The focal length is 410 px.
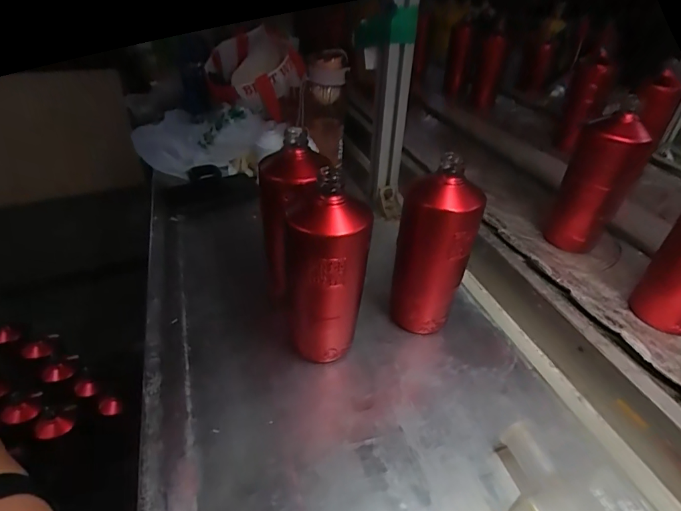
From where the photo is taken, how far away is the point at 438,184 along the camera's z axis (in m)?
0.426

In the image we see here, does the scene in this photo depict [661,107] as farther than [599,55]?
No

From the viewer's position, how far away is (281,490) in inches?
13.77

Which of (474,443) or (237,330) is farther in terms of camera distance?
(237,330)

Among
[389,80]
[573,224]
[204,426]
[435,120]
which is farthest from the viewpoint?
[435,120]

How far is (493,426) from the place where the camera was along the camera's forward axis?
1.366 feet

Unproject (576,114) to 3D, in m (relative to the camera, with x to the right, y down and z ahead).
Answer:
(0.513, -0.306, 0.887)

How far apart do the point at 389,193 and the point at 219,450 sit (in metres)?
0.524

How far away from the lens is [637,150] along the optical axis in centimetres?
53.5

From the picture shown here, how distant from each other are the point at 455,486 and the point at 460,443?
4.4cm

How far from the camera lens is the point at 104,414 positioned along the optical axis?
85.9 cm

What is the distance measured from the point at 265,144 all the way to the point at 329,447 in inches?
22.95

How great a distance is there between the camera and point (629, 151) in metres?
0.535

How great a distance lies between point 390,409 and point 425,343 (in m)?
0.107

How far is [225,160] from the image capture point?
32.33 inches

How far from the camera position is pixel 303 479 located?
1.174 feet

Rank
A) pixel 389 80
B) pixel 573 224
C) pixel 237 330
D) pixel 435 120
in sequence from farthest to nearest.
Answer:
pixel 435 120, pixel 389 80, pixel 573 224, pixel 237 330

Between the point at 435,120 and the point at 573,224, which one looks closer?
the point at 573,224

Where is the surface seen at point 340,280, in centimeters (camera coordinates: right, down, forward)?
(0.0, 2.4, 38.6)

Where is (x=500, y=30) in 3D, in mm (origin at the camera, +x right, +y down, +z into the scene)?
(460, -649, 1175)

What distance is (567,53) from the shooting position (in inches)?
58.53

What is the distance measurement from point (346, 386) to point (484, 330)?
20.3 centimetres

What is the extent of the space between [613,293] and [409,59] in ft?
1.555
